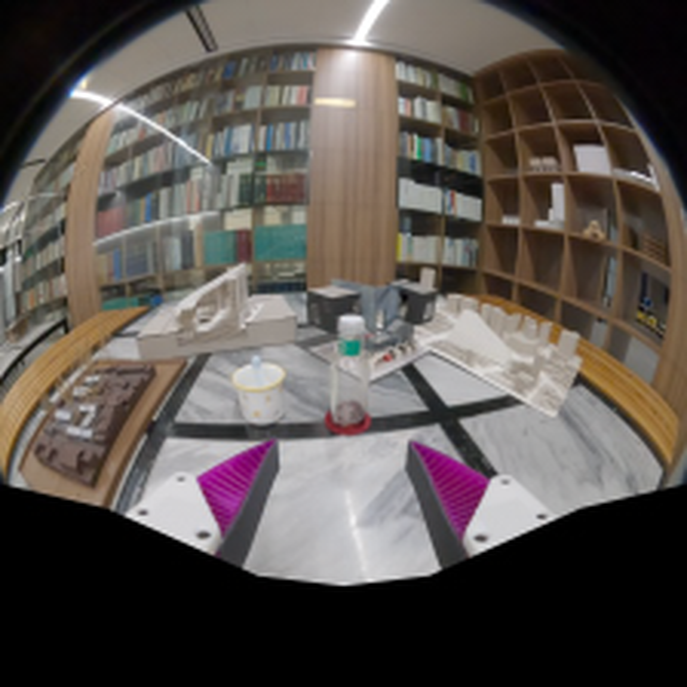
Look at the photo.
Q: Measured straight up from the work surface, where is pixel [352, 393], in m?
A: It's 0.093 meters up.
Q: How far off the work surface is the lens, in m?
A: The camera is at 0.344 meters.
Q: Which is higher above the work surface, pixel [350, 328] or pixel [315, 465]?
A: It's pixel [350, 328].
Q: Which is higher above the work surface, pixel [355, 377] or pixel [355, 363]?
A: It's pixel [355, 363].
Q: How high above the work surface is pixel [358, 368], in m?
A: It's 0.137 meters up.
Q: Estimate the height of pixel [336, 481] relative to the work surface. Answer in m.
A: It's 0.000 meters up.
